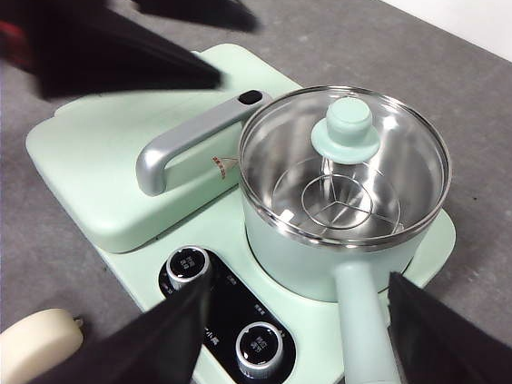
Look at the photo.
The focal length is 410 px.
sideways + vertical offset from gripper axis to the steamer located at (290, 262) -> Left by 0.2 inches and down by 3.3 inches.
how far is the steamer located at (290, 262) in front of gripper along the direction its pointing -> 5.9 inches.
